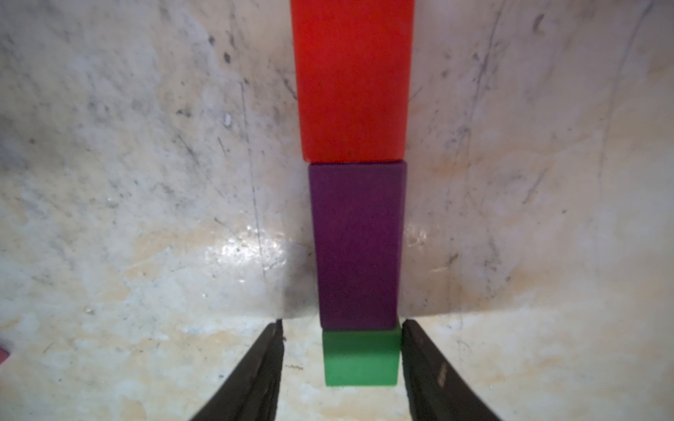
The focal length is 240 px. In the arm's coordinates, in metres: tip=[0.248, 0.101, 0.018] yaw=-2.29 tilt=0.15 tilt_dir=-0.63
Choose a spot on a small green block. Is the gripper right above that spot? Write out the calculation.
Small green block: pixel (360, 358)
Going straight down, the gripper lands at: (339, 342)
Gap right in the picture ≈ 0.009 m
Gap up in the picture ≈ -0.004 m
Picture right, in the arm's axes = (cos(yaw), sin(yaw)) = (cos(-2.29), sin(-2.29)) = (-0.659, -0.752)
Picture up, in the arm's axes = (-sin(yaw), cos(yaw)) = (0.752, -0.659)
Move = gap right × picture right + gap up × picture up = 0.009 × (-0.659, -0.752) + (-0.004) × (0.752, -0.659) = (-0.009, -0.004) m
Target = tip + move = (0.248, 0.101) + (-0.009, -0.004) = (0.239, 0.097) m
Length of the move = √((-0.009)² + (-0.004)²) = 0.010 m
Lined up (within 0.02 m)? 0.010 < 0.02, so yes
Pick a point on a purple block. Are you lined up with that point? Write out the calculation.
Purple block: pixel (358, 243)
Going straight down, the gripper lands at: (339, 342)
Gap right in the picture ≈ 0.006 m
Gap up in the picture ≈ 0.043 m
Picture right, in the arm's axes = (cos(yaw), sin(yaw)) = (cos(-2.29), sin(-2.29)) = (-0.659, -0.752)
Picture up, in the arm's axes = (-sin(yaw), cos(yaw)) = (0.752, -0.659)
Move = gap right × picture right + gap up × picture up = 0.006 × (-0.659, -0.752) + 0.043 × (0.752, -0.659) = (0.028, -0.033) m
Target = tip + move = (0.248, 0.101) + (0.028, -0.033) = (0.276, 0.068) m
Length of the move = √(0.028² + (-0.033)²) = 0.043 m
Lined up (within 0.02 m)? 0.043 ≥ 0.02, so no
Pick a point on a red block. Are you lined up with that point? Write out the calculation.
Red block: pixel (352, 80)
Going straight down, the gripper lands at: (339, 342)
Gap right in the picture ≈ 0.002 m
Gap up in the picture ≈ 0.088 m
Picture right, in the arm's axes = (cos(yaw), sin(yaw)) = (cos(-2.29), sin(-2.29)) = (-0.659, -0.752)
Picture up, in the arm's axes = (-sin(yaw), cos(yaw)) = (0.752, -0.659)
Move = gap right × picture right + gap up × picture up = 0.002 × (-0.659, -0.752) + 0.088 × (0.752, -0.659) = (0.065, -0.059) m
Target = tip + move = (0.248, 0.101) + (0.065, -0.059) = (0.313, 0.042) m
Length of the move = √(0.065² + (-0.059)²) = 0.088 m
Lined up (within 0.02 m)? 0.088 ≥ 0.02, so no
